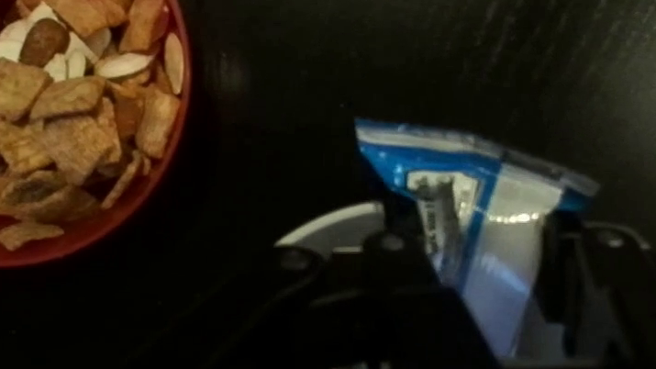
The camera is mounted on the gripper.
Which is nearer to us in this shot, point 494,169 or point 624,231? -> Point 624,231
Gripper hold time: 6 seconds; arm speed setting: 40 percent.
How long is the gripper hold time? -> The gripper hold time is 6 seconds.
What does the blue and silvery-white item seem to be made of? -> It seems to be made of thin, shiny plastic or foil.
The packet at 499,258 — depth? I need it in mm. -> 149 mm
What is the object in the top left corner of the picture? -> It is a red bowl of what looks like snack mix.
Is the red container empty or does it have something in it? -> It has plenty of crunchy-looking pieces and what look like nuts or seeds in it.
